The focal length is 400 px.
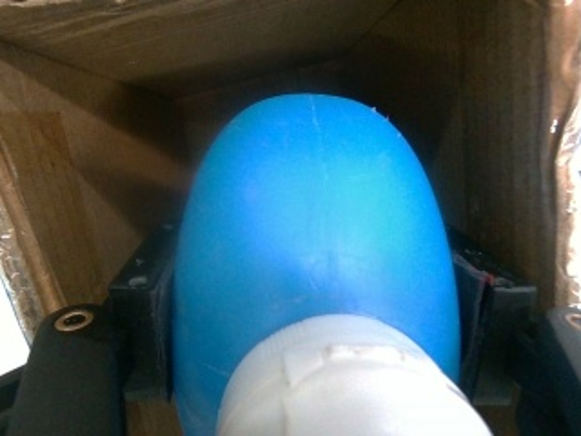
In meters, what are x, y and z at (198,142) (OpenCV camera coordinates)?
(-0.051, -0.042, 0.216)

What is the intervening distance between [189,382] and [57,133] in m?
0.062

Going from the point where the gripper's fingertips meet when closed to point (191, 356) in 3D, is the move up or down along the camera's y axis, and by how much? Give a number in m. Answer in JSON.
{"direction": "down", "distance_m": 0.018}

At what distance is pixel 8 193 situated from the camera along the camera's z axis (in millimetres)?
67

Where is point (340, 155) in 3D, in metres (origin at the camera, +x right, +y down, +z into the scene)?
(0.009, -0.012, 0.077)

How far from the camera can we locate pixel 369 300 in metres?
0.070

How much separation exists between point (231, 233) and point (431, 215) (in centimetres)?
4.0

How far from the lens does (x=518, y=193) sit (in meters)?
0.083

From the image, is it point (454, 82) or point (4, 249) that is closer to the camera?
point (4, 249)

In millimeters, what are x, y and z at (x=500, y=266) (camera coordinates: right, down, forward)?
(40, 9, 79)

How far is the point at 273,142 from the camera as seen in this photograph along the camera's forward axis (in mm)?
77

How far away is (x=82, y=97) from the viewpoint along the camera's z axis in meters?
0.099

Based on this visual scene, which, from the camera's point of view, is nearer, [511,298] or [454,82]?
[511,298]

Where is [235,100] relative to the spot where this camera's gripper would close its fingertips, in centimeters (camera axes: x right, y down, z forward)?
(-3.2, -7.2, 9.9)

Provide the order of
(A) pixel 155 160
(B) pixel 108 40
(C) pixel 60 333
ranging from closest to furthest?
(C) pixel 60 333 → (B) pixel 108 40 → (A) pixel 155 160

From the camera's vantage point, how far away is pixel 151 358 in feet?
0.233

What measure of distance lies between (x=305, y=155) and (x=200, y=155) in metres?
0.153

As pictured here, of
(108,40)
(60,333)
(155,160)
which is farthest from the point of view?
(155,160)

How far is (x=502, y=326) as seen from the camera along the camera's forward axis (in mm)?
75

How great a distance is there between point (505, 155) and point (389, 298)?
40 millimetres

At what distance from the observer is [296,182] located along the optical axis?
74 mm

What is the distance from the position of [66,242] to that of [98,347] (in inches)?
1.35

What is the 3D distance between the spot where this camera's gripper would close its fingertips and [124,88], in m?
0.080

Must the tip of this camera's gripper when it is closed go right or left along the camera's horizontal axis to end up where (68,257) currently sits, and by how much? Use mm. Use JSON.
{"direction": "left", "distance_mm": 47}

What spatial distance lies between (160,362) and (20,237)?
0.113 feet

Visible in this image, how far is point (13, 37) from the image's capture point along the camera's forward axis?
6.8cm

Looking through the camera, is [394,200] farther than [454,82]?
No
